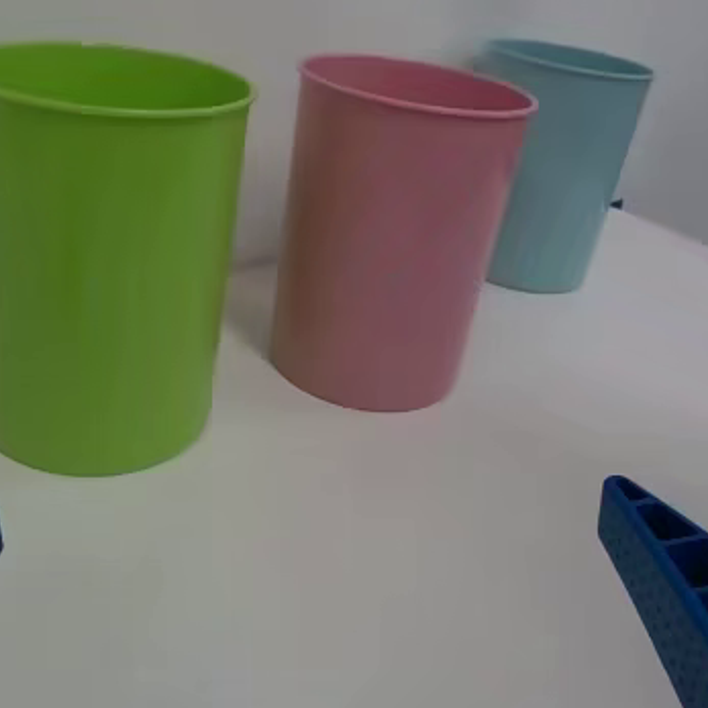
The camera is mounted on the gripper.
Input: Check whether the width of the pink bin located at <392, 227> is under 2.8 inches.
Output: No
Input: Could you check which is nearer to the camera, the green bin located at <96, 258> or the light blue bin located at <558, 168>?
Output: The nearer one is the green bin.
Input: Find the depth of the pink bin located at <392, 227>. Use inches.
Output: Roughly 20 inches.
